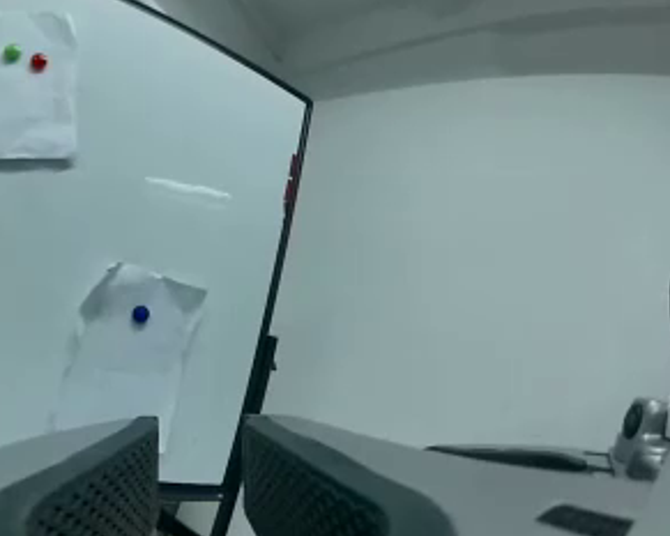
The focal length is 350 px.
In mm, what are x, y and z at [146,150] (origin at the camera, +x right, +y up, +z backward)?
(-317, 209, -520)

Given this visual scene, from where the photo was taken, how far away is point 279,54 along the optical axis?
2.344 m

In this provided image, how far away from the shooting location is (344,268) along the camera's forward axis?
64.29 inches

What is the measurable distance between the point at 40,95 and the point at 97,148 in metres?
0.137

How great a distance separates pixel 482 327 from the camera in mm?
1389

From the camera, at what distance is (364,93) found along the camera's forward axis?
1953 mm

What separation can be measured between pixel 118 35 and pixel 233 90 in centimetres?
26.5

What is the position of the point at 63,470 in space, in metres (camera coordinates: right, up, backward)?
(-0.058, -0.050, -0.057)

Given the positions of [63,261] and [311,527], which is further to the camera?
[63,261]

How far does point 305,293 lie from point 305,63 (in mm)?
1625

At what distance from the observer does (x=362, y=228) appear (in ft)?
5.486

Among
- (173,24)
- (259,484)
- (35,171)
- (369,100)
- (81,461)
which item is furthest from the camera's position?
(369,100)

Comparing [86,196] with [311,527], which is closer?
[311,527]

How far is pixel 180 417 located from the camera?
538mm

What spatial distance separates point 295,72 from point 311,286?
1547 millimetres

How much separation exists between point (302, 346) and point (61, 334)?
121.8 cm

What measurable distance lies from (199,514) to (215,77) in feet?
5.329

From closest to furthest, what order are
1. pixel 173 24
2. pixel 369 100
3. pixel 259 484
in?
pixel 259 484 → pixel 173 24 → pixel 369 100

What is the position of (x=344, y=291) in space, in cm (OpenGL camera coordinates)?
(4.2, -10.2, -159.8)

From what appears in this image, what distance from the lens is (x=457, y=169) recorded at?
1626mm

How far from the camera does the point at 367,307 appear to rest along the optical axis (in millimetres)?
1546

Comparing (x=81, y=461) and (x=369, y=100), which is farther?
(x=369, y=100)

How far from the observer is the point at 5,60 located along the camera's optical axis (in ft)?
1.094
